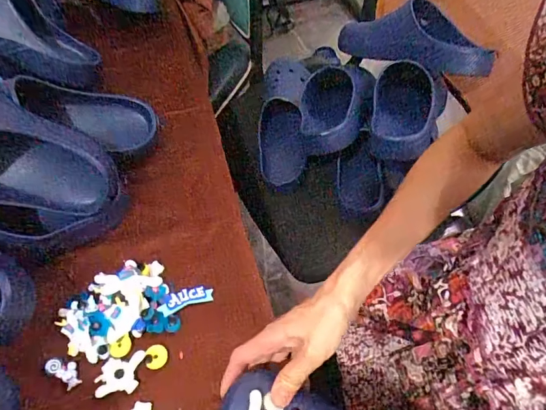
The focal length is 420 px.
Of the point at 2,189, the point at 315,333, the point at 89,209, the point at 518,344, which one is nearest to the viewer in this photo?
the point at 518,344

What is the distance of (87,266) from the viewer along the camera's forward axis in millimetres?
518

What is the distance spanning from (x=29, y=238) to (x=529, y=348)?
0.503m

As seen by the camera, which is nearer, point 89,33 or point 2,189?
point 2,189

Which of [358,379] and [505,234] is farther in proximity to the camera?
[358,379]

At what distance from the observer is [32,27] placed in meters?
0.661

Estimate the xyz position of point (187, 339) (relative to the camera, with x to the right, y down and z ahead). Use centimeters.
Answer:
(-9.7, 15.2, 47.1)

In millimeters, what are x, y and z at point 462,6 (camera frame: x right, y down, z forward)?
(476, -499, 1049)

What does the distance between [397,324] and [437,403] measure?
0.306 feet

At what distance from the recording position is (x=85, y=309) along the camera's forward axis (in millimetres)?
479

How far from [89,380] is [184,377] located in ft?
0.335

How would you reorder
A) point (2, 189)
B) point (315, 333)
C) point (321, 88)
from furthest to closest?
point (321, 88) > point (2, 189) > point (315, 333)

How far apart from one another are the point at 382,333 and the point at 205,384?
0.225 metres

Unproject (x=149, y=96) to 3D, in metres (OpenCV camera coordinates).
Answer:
(-0.299, -0.261, 1.007)

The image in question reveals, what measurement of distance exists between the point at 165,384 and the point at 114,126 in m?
0.346

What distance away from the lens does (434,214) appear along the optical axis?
413 mm

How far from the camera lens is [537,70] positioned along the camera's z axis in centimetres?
30.8

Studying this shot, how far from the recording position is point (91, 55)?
0.718 metres

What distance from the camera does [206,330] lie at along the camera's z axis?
1.569 feet

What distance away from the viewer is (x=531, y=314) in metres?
0.262

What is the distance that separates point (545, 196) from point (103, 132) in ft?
1.697

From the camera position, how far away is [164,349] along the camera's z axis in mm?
461

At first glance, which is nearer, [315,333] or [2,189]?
[315,333]
